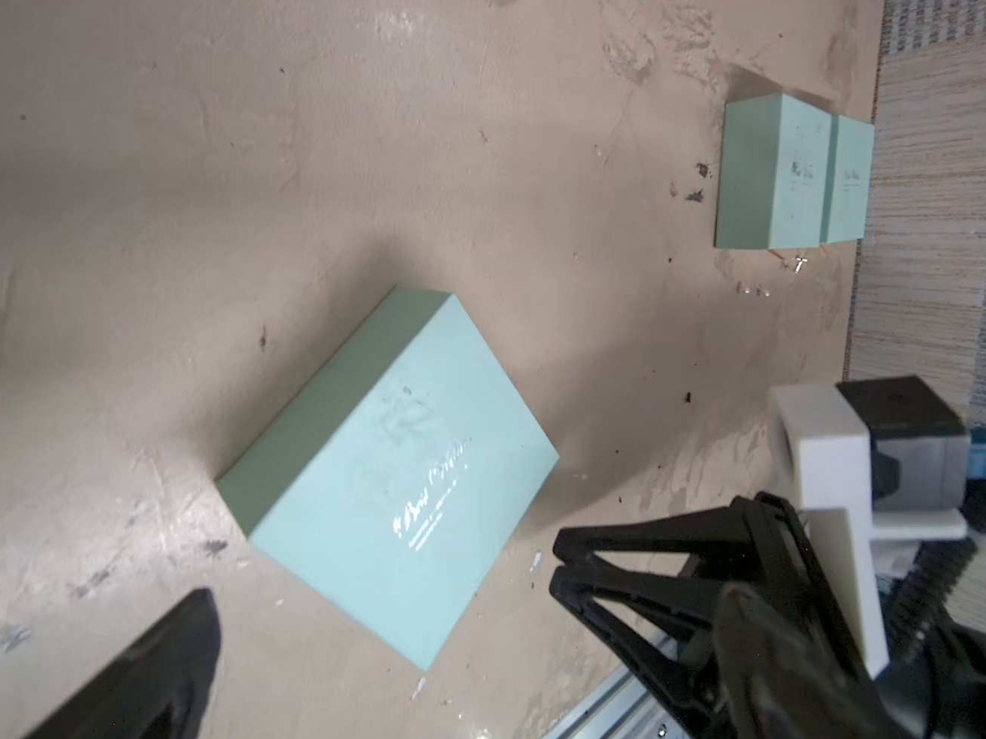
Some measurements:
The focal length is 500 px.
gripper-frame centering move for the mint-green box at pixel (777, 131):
right by 18.7 centimeters / up by 4.7 centimeters
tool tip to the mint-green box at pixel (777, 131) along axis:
26.1 centimeters
